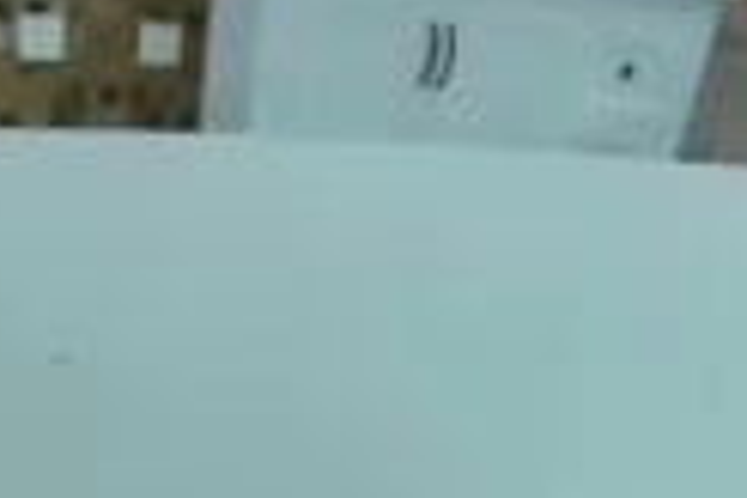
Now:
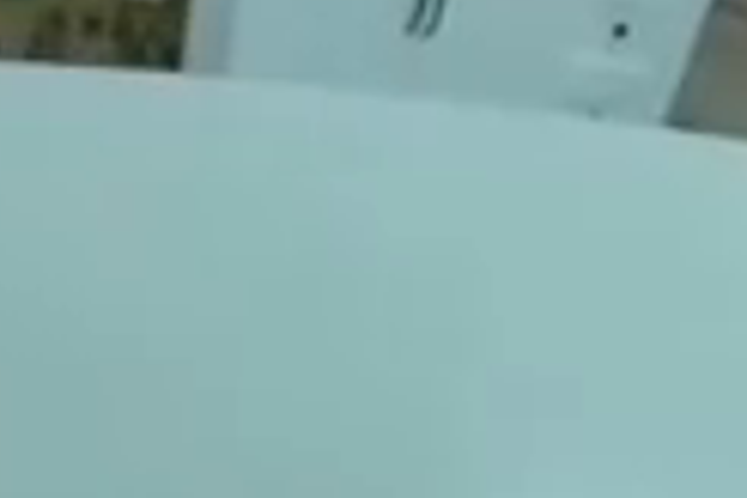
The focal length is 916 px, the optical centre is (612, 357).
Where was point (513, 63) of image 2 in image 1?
[524, 108]
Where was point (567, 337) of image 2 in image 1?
[624, 361]
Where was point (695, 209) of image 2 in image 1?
[710, 237]
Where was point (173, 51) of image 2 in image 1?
[190, 114]
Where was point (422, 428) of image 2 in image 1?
[501, 450]
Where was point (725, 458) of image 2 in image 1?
out of view
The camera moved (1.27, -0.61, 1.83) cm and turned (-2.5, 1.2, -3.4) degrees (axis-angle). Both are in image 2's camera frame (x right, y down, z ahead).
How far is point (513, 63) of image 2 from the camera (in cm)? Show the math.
Match in image 1: (524, 108)
Lens distortion: too large to triangulate
Depth: about 168.5 cm
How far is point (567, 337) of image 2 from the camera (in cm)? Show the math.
Match in image 1: (624, 361)
Lens distortion: small
Without the rotation = (624, 361) rotated by (2.5, -1.2, 3.4) degrees = (606, 321)
Parallax in x = 606 - 567 = 39 px
Pixels from centre = 606 - 612 = -6 px
Depth = (focal length * move right - pixels from centre * move ahead) / parallax = (916 * 1.27 - (-6) * 1.83) / 39 = (1163.32 - (-10.98)) / 39 = 1174.3 / 39 = 30.1 cm
